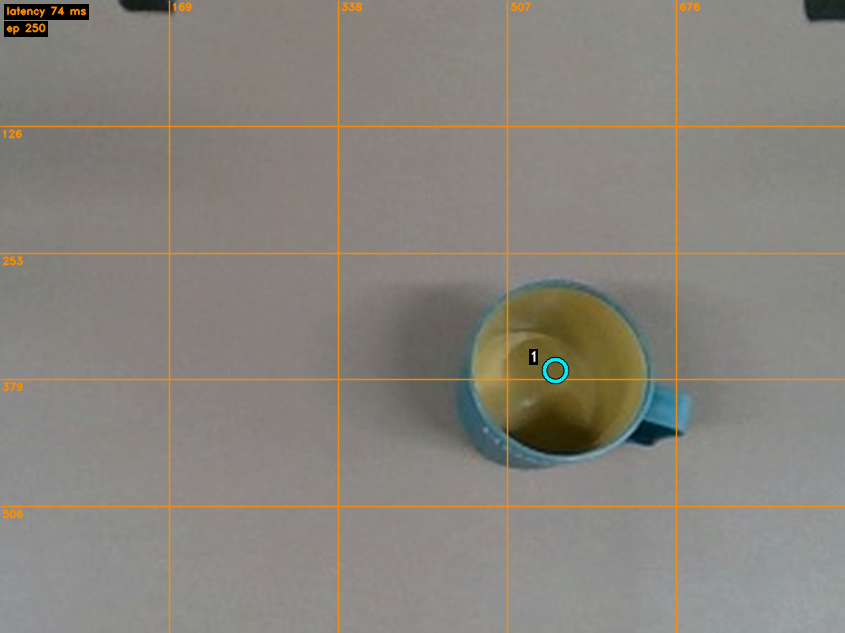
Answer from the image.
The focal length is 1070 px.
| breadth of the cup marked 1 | 3.4 in |
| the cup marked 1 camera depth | 22.0 in |
